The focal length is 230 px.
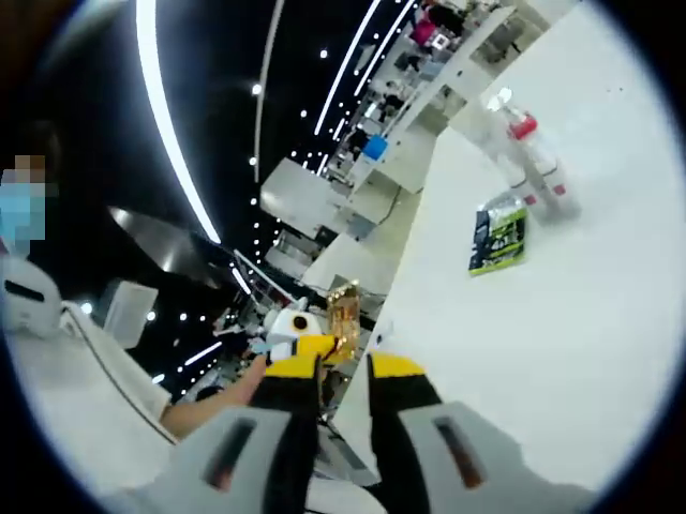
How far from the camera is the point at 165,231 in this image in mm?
452

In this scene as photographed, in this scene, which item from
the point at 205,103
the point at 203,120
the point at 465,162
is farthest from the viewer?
the point at 203,120

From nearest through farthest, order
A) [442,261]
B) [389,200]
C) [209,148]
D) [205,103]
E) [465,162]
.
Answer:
[442,261]
[465,162]
[205,103]
[209,148]
[389,200]

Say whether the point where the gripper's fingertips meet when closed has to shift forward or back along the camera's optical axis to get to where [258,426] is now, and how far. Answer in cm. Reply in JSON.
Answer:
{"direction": "back", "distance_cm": 7.8}

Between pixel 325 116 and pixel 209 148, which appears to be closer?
pixel 209 148

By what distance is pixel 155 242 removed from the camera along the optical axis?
20.90 inches

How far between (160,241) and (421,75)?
351.8 centimetres

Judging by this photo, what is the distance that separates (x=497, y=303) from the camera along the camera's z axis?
0.251 metres

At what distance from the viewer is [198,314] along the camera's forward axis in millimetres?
4311

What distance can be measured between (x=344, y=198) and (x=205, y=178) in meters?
2.415

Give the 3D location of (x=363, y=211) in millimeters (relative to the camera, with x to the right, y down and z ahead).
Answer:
(333, -742, 3798)

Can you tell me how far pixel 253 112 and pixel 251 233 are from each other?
3.079 m

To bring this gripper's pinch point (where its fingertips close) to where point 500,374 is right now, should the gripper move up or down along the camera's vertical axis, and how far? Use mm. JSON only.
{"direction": "down", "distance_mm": 84}

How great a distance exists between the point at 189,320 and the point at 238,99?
4538 mm

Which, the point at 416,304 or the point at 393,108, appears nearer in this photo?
the point at 416,304

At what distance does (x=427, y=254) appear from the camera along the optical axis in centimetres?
51.3

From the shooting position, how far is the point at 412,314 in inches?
17.30

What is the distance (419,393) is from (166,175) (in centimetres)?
293.7

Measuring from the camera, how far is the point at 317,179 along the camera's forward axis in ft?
15.544

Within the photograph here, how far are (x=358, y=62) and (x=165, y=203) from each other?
556.8cm

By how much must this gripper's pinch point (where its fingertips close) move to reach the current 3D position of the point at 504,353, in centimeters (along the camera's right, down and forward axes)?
(17.9, 6.3, 7.1)

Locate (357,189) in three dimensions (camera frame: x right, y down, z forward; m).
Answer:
(0.217, -1.096, 3.631)

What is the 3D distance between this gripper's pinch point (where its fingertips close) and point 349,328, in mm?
53

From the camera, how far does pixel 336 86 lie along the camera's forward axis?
424.8 centimetres

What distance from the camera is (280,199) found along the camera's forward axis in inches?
176.74

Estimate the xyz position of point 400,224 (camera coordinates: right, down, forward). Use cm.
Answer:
(77.3, -42.1, 302.9)
